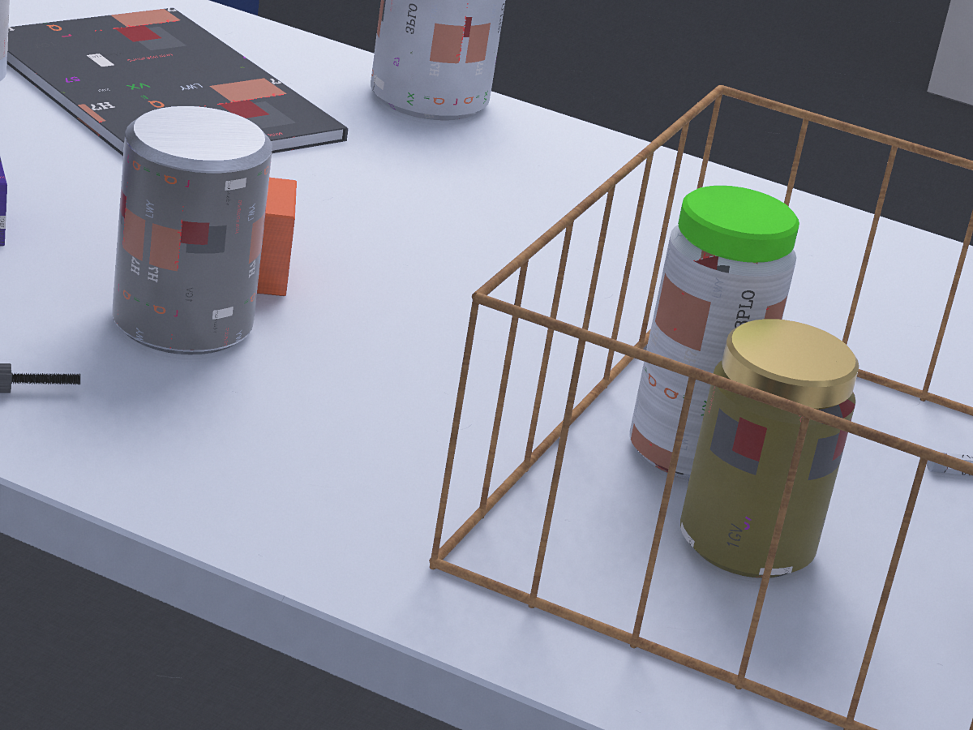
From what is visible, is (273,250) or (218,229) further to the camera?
(273,250)

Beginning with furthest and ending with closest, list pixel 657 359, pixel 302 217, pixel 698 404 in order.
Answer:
pixel 302 217
pixel 698 404
pixel 657 359

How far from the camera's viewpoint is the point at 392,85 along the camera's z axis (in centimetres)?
144.5

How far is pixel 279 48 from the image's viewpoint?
1524 millimetres

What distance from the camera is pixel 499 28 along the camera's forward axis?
1446 mm

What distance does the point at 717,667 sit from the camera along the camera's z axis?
3.129 ft

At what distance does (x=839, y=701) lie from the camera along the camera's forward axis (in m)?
0.955

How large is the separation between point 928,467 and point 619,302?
18.1 centimetres

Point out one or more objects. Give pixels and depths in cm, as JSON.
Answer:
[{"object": "book", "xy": [156, 74], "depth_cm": 142.7}, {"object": "jar", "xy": [706, 302], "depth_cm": 104.8}]

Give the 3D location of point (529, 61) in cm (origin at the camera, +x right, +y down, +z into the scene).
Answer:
(7.9, -55.4, 401.8)

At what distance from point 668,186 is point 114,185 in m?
0.355

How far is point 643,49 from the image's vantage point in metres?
4.160

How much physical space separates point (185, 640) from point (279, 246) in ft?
4.085

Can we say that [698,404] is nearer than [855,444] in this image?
Yes

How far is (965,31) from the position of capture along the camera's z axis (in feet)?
13.440

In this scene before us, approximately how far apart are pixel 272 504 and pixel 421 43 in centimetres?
48.5

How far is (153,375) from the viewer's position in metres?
1.112

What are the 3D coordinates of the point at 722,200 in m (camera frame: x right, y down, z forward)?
(0.113, -0.079, 1.061)
